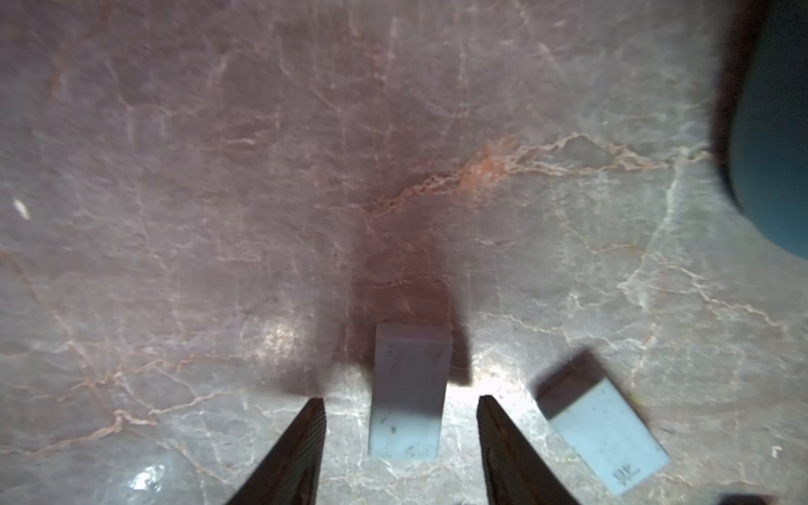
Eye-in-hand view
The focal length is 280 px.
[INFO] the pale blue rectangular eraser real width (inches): 1.0
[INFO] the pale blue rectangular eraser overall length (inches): 1.8
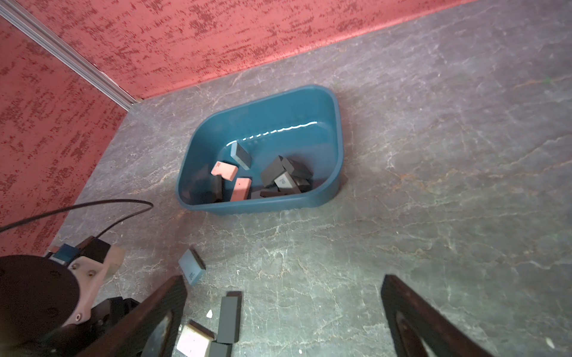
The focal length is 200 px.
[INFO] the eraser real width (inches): 1.2
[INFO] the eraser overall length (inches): 1.8
